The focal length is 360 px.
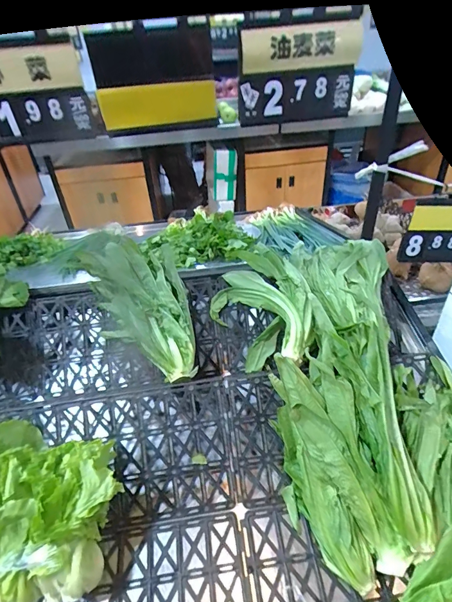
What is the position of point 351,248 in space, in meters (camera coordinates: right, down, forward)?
(0.274, -0.116, 0.788)

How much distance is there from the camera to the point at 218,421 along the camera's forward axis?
589 mm

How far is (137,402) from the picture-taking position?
58.7 centimetres

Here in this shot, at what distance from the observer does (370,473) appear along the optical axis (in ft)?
1.630

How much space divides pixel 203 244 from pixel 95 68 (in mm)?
516

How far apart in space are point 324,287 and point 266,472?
1.144 feet

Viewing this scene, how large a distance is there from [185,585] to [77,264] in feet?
1.996

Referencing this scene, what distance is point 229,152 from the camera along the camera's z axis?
2.655m

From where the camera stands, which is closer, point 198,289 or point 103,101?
point 103,101

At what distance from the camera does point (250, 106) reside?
2.265 feet

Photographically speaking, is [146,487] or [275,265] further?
[275,265]

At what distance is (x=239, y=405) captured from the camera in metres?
0.600

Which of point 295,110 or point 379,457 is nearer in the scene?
point 379,457

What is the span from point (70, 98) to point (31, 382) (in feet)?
1.781

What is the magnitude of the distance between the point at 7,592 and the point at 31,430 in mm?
199

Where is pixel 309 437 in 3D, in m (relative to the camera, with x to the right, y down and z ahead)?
(0.124, 0.204, 0.540)

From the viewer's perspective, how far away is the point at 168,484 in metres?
0.581

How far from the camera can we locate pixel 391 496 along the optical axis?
1.571 ft

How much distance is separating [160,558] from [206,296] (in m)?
0.469

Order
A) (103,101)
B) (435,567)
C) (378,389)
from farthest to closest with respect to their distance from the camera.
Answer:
1. (103,101)
2. (378,389)
3. (435,567)

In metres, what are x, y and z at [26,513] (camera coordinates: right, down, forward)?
(-0.247, 0.263, 0.447)

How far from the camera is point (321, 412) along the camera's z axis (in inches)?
21.19

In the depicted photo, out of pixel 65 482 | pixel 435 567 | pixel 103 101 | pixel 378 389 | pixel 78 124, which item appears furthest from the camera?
pixel 78 124
